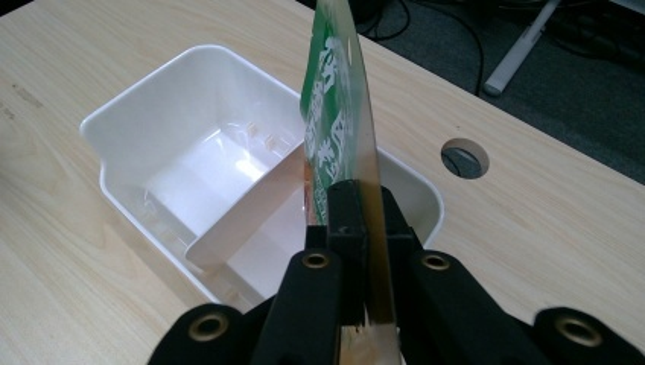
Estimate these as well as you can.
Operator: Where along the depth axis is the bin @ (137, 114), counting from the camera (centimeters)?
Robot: 25.7 cm.
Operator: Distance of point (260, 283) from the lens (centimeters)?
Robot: 26.9 cm.
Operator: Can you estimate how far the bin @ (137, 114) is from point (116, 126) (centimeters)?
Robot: 1.8 cm.
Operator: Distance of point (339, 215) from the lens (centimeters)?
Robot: 8.6 cm.
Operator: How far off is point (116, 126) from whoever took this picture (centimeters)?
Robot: 24.7 cm.
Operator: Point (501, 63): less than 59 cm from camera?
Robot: No.
